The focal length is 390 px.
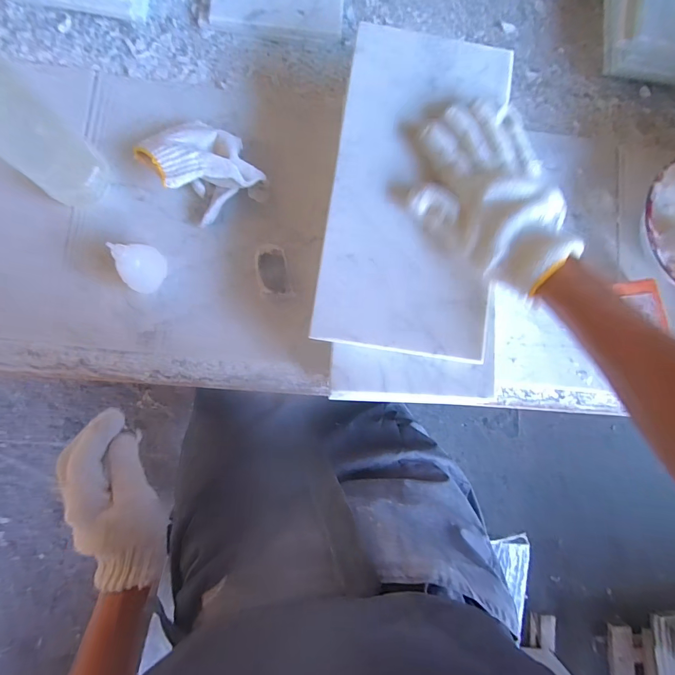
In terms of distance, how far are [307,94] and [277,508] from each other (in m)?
0.470

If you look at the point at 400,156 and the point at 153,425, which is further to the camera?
the point at 153,425

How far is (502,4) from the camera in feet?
1.656

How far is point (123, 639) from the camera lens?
0.318 m

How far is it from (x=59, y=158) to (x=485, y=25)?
20.60 inches

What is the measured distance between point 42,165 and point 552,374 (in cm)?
55.8

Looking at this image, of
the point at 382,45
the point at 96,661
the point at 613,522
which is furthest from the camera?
the point at 613,522

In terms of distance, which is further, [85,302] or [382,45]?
[85,302]

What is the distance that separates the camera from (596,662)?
44.16 inches

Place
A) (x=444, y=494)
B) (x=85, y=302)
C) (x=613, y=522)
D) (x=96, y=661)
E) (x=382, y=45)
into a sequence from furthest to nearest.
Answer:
(x=613, y=522) > (x=444, y=494) > (x=85, y=302) > (x=382, y=45) > (x=96, y=661)

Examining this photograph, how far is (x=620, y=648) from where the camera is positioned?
1087 mm

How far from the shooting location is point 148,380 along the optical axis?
41.3 centimetres

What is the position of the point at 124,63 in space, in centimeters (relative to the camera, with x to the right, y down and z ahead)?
(-24.8, -31.9, 45.1)

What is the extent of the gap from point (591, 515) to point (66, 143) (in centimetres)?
152.8

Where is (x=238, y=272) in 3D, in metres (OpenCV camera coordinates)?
(-0.106, -0.070, 0.413)

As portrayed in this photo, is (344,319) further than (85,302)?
No

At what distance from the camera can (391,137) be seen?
0.348 m

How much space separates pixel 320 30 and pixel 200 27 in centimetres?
14.5

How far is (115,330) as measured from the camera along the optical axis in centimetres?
40.7

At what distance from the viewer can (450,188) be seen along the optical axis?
1.080ft

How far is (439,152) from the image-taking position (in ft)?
1.101

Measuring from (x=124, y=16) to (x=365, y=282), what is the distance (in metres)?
0.443

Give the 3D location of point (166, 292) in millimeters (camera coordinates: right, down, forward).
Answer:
(-180, -48, 407)
